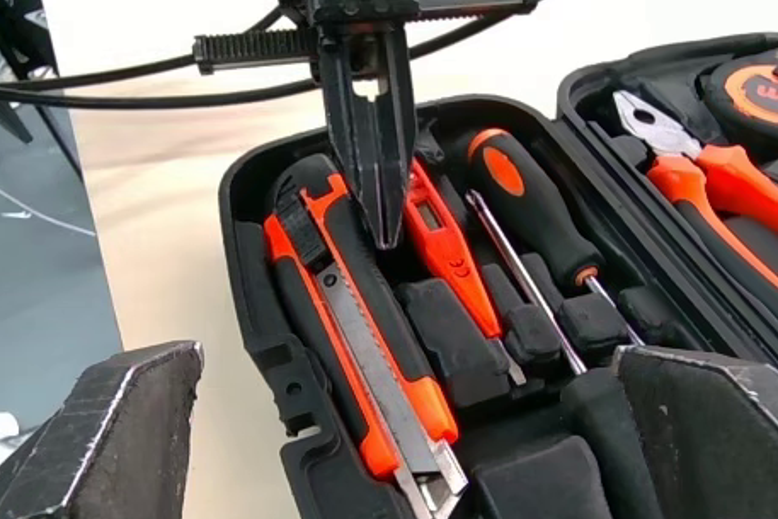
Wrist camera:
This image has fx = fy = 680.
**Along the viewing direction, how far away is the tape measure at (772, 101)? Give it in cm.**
The depth is 28.1 centimeters.

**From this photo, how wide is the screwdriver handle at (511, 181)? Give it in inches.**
About 0.9 inches across.

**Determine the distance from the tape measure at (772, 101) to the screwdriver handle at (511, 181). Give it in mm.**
Somewhere around 120 millimeters.

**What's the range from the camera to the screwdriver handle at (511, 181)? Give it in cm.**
The camera is 26.3 centimeters from the screwdriver handle at (511, 181).

